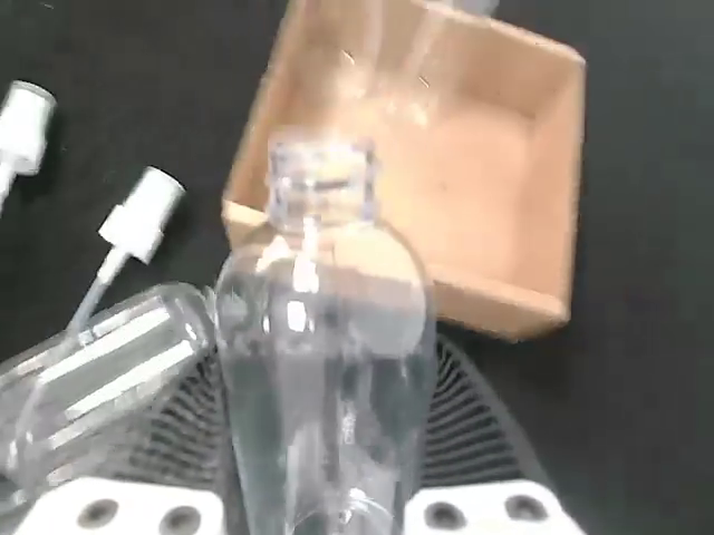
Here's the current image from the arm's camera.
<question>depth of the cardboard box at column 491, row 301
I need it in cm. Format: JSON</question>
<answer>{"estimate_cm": 21.9}</answer>
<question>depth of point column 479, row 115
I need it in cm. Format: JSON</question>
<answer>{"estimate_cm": 29.6}</answer>
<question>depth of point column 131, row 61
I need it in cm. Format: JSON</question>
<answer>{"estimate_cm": 27.0}</answer>
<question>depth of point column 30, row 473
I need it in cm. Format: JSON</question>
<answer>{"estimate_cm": 20.8}</answer>
